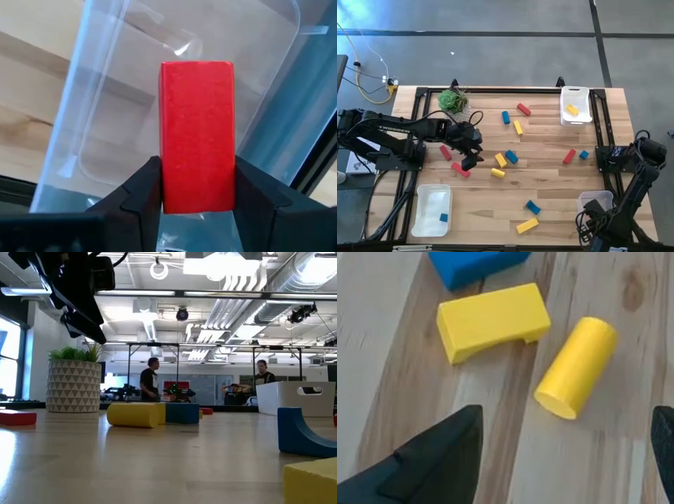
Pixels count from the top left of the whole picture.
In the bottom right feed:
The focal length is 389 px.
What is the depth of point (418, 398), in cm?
22.3
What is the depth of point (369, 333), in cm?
22.4
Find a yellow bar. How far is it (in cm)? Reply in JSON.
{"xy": [494, 320], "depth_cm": 22.0}
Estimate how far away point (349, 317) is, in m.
0.223
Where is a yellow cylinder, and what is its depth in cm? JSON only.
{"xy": [575, 367], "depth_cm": 23.1}
